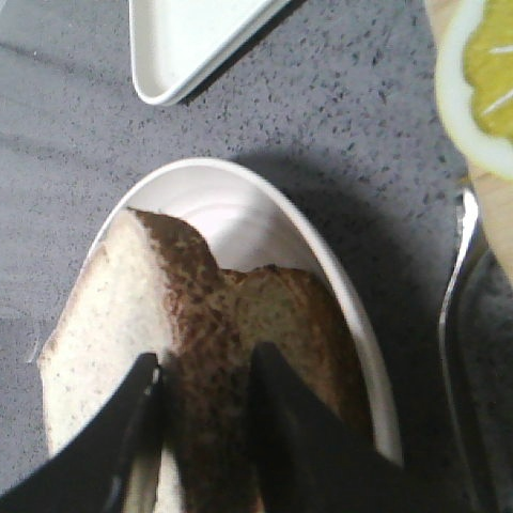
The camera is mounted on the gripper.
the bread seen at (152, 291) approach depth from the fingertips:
2.2 centimeters
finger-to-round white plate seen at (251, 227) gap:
8.5 centimeters
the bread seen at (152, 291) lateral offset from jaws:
Left 1.6 centimeters
